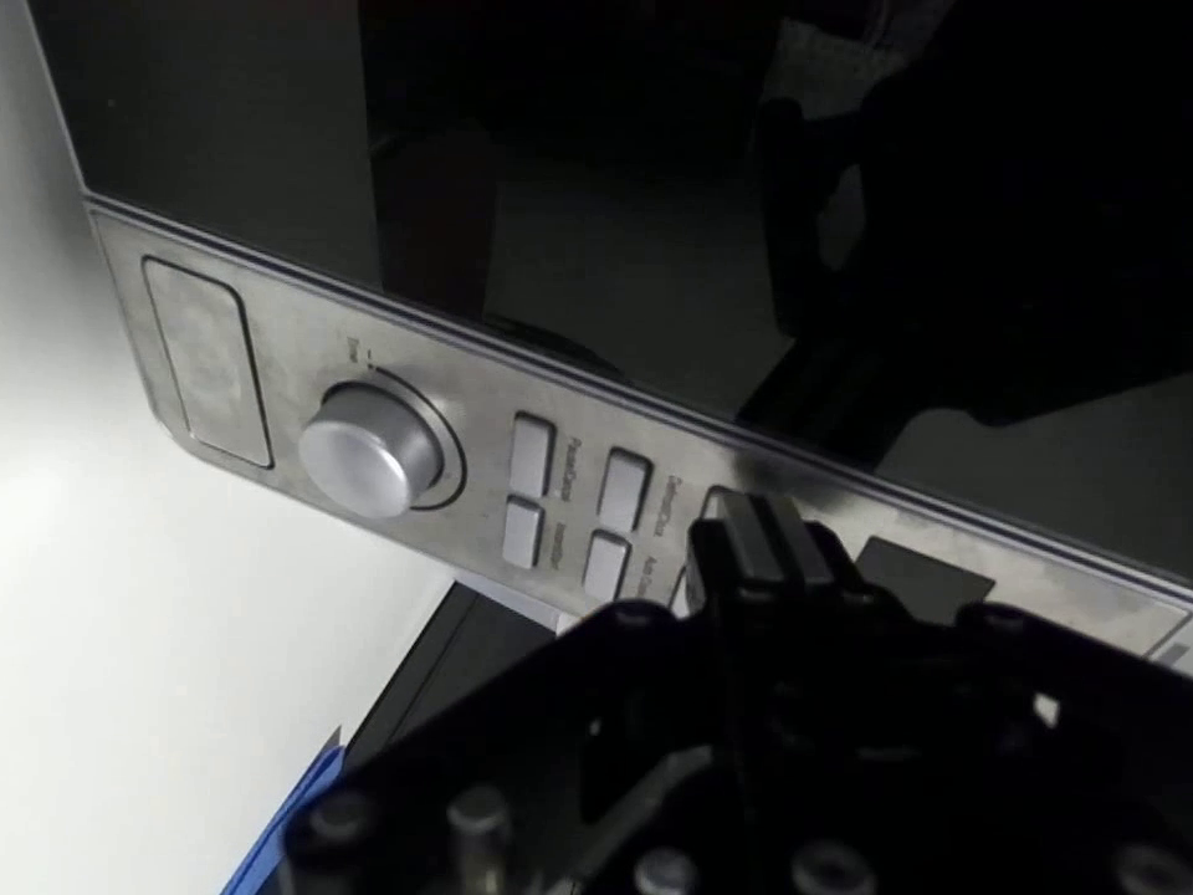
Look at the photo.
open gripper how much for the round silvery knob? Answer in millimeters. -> ~29 millimetres
